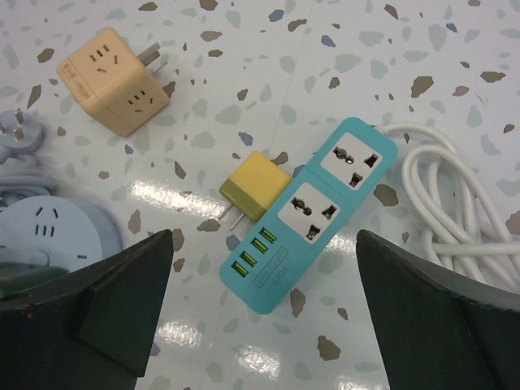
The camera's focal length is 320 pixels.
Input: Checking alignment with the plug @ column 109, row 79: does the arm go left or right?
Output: left
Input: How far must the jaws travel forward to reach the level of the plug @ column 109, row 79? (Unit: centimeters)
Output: 14.2 cm
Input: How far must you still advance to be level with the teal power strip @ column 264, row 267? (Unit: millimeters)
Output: 26 mm
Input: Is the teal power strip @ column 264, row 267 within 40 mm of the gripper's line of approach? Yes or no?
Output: no
